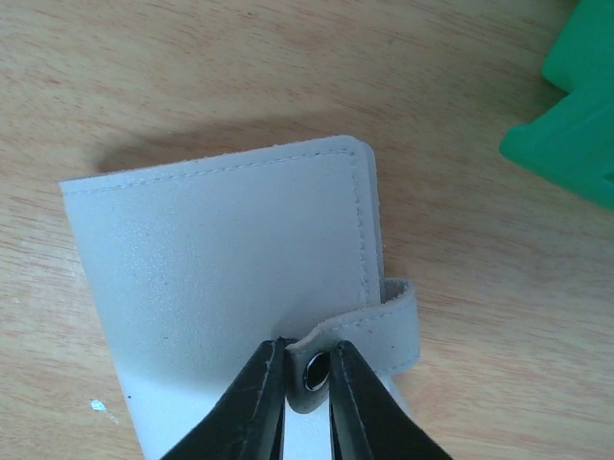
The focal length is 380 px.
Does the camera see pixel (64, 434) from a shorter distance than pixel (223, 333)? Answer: no
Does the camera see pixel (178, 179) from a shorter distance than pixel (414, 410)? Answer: yes
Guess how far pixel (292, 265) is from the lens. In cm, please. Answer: 9.1 centimeters
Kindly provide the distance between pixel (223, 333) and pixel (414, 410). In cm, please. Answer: 7.4 centimeters
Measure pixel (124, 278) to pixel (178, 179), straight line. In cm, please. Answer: 2.8 centimeters
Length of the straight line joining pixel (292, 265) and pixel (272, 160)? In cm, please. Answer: 2.5 centimeters
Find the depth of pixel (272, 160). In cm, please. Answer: 8.6 centimeters
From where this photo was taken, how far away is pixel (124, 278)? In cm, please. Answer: 9.2 centimeters
